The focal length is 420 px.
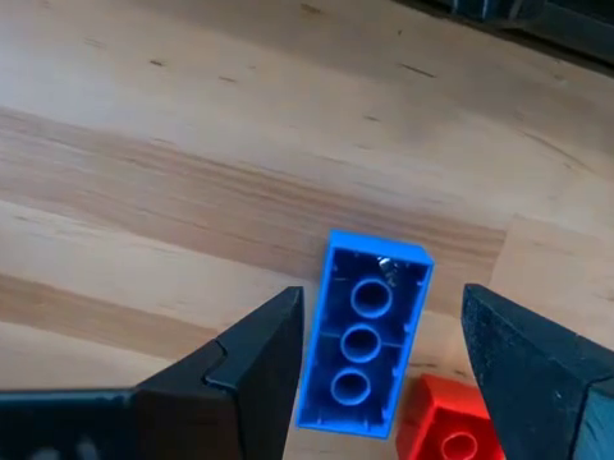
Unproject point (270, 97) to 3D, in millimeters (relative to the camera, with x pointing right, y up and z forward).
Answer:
(-12, 45, 142)

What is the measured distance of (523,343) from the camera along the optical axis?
7.1 cm

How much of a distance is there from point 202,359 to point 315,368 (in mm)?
67

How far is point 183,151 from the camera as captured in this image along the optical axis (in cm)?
14.7

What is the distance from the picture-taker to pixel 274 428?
8.0cm

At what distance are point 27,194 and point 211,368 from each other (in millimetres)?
123

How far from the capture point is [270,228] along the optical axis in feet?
0.497

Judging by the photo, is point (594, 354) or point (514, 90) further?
point (514, 90)

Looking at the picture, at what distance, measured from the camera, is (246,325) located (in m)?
0.083

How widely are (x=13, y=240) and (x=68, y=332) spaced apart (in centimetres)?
3.8

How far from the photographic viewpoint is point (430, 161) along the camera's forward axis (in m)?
0.144

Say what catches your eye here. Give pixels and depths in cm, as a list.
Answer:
- blue block (363, 335): 12.9 cm
- red block (450, 428): 14.4 cm

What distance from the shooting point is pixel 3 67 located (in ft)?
0.467

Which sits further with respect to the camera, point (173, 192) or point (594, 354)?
point (173, 192)

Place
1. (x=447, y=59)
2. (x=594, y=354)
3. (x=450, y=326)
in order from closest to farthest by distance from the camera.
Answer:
(x=594, y=354) → (x=447, y=59) → (x=450, y=326)

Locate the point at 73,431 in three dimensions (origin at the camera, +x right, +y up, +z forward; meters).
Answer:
(-0.021, -0.018, 0.039)

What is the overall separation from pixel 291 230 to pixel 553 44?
0.365ft

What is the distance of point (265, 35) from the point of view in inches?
5.41
